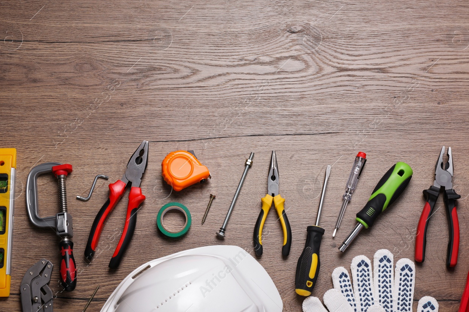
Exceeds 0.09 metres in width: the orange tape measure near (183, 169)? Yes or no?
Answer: No
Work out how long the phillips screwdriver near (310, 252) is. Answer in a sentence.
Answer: The estimated length of the phillips screwdriver near (310, 252) is 0.196 metres.
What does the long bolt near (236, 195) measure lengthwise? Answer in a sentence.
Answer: The span of the long bolt near (236, 195) along its longest direction is 0.139 metres.
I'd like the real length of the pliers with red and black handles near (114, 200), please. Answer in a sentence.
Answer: Based on the photo, the length of the pliers with red and black handles near (114, 200) is estimated at 0.195 metres.
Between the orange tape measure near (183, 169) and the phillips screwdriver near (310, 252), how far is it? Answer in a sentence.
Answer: Taking depth into account, the phillips screwdriver near (310, 252) and the orange tape measure near (183, 169) are 0.226 metres apart.
